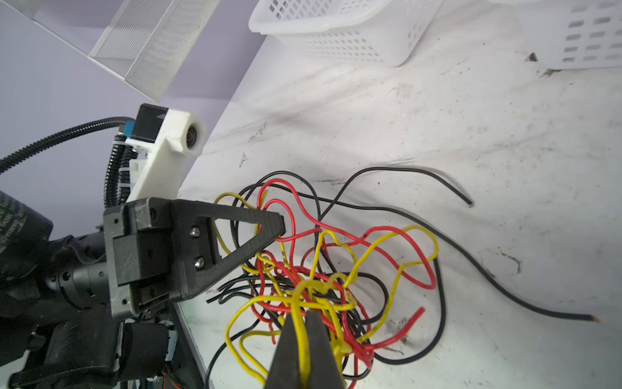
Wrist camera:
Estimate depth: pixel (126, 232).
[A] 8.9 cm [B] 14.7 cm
[B] 14.7 cm

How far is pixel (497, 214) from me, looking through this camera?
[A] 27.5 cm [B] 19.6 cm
[B] 19.6 cm

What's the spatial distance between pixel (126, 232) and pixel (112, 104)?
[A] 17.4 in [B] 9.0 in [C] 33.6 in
[A] 17.4 in

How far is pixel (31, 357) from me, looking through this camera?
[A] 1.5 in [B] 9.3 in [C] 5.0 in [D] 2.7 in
[B] 9.3 in

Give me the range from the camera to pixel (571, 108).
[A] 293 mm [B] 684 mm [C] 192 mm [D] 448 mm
[C] 192 mm

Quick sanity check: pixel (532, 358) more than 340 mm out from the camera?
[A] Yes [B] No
[B] No

